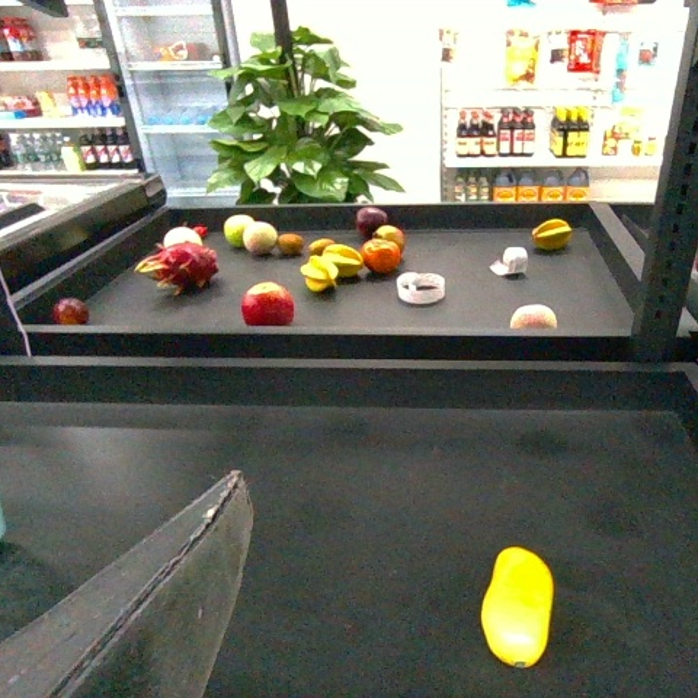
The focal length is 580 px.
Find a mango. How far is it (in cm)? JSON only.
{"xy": [518, 605], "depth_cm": 50.8}
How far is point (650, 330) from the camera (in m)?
0.815
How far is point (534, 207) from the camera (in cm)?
147.8
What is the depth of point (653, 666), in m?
0.512
